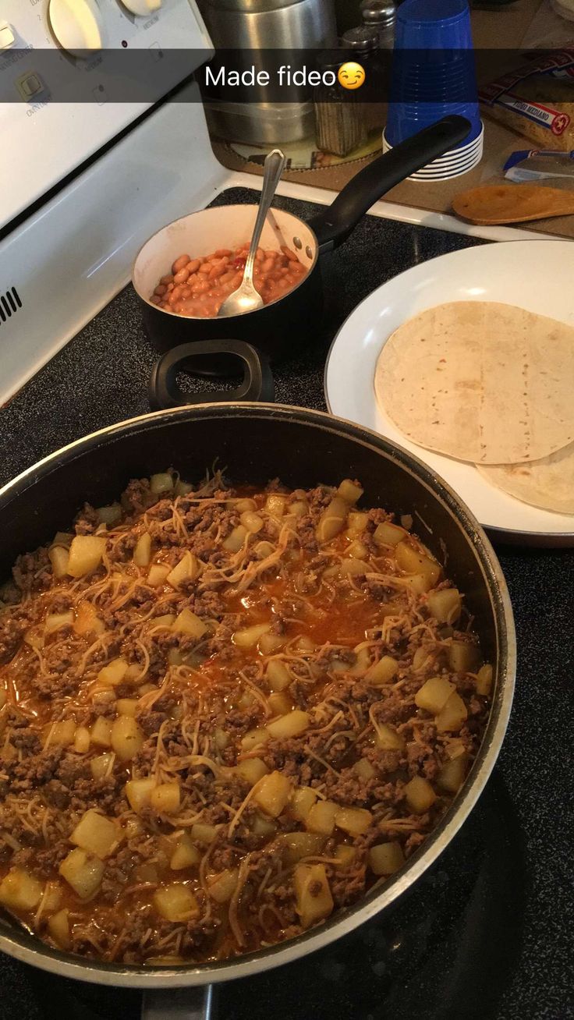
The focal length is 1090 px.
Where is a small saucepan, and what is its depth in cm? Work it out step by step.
Pixel: (276, 231)
Edges: (148, 333), (469, 128)
Size in pixels = sqrt((469 - 148)**2 + (333 - 128)**2) = 381 px
Actual size ~ 30.3 cm
Distance from the camera = focal length * actual size / size in pixels = 1090 * 30.3 / 381 = 86.7 cm
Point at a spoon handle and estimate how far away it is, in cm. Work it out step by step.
Pixel: (264, 205)
Edges: (245, 282), (278, 149)
Size in pixels = sqrt((278 - 245)**2 + (282 - 149)**2) = 137 px
Actual size ~ 11.6 cm
Distance from the camera = focal length * actual size / size in pixels = 1090 * 11.6 / 137 = 92.3 cm
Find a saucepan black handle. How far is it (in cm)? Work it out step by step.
Pixel: (384, 178)
Edges: (315, 232), (464, 118)
Size in pixels = sqrt((464 - 315)**2 + (232 - 118)**2) = 188 px
Actual size ~ 14.9 cm
Distance from the camera = focal length * actual size / size in pixels = 1090 * 14.9 / 188 = 86.4 cm
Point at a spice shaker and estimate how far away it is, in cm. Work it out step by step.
Pixel: (337, 115)
Edges: (324, 54), (345, 155)
Size in pixels = sqrt((345 - 324)**2 + (155 - 54)**2) = 103 px
Actual size ~ 9.9 cm
Distance from the camera = focal length * actual size / size in pixels = 1090 * 9.9 / 103 = 104.8 cm
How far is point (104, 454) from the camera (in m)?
0.74
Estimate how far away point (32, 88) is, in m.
0.80
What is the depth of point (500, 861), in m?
0.63
